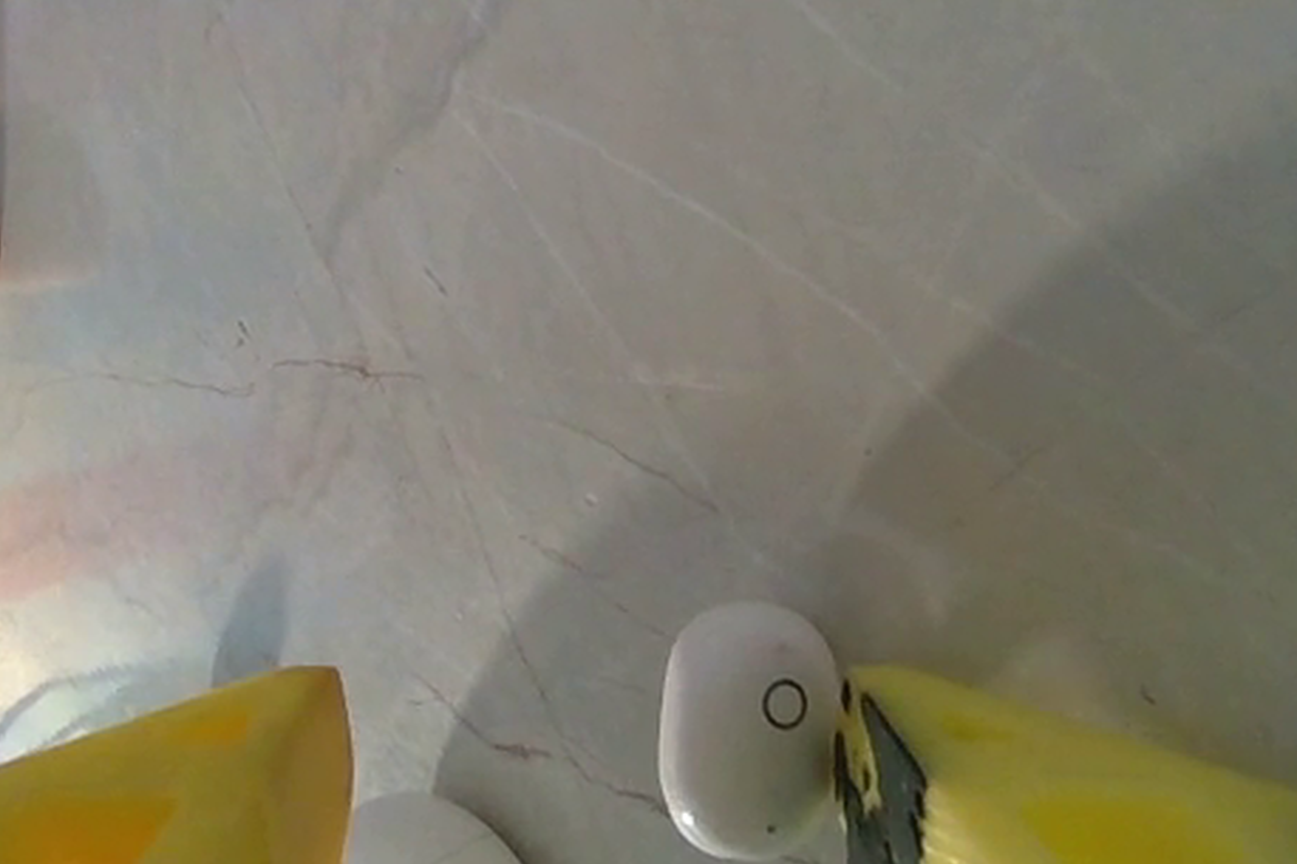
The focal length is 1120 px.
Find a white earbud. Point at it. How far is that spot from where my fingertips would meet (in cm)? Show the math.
Where the fingertips would meet: at (590, 726), depth ≈ 9.3 cm
White earbud: at (751, 684), depth ≈ 9.4 cm
Ahead = object depth − fingertip depth = 9.4 − 9.3 = 0.1 cm
Right of the fingertips ≈ 1.4 cm
Down from the fingertips ≈ -0.3 cm
Distance = √(ahead² + right² + down²) = √(0.1² + 1.4² + (-0.3)²) = 1.4 cm
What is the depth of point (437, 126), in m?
0.130
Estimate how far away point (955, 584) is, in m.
0.091
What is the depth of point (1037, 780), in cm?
6.9
